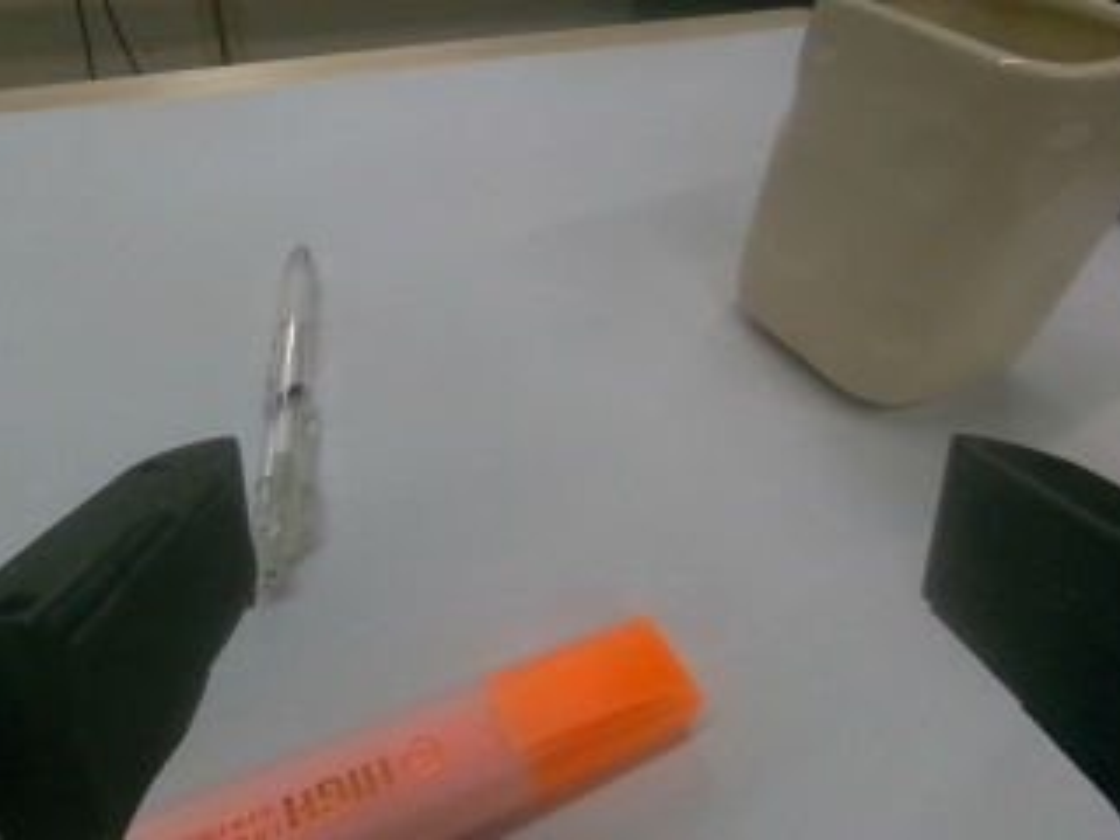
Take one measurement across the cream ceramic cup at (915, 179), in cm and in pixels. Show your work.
Physical size ≈ 9.4 cm
Endpoints: (779, 140), (1102, 234)
Size in the image = √((1102 - 779)² + (234 - 140)²) = 336 px
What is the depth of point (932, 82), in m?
0.184
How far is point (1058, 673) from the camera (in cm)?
7.4
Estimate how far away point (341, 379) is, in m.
0.237
